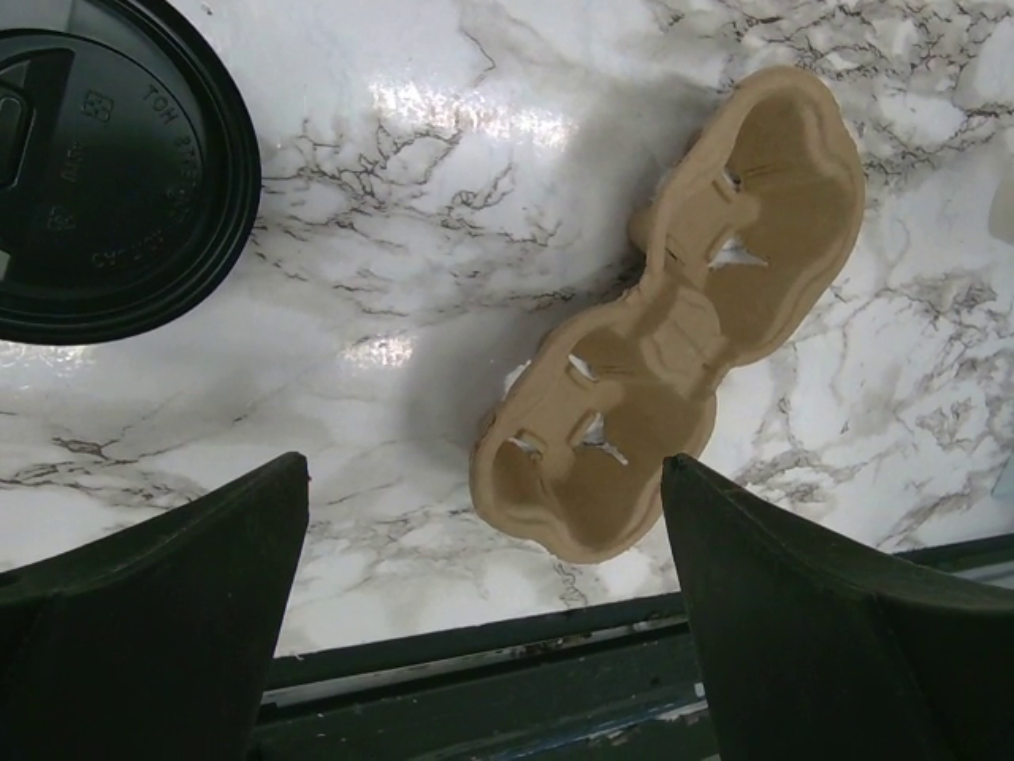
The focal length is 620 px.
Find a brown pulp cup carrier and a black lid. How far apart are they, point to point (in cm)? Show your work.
Brown pulp cup carrier: pixel (613, 397), depth ~ 29.7 cm
Black lid: pixel (132, 162), depth ~ 16.4 cm
Difference in the image plane ~ 16.4 cm
Depth difference = 29.7 - 16.4 = 13.3 cm
Distance = sqrt(difference in the image plane**2 + depth difference**2) = sqrt(16.4**2 + 13.3**2) = 21.1 cm
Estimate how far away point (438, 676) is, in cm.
32.1
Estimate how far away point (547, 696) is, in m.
0.361
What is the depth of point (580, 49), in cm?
23.5
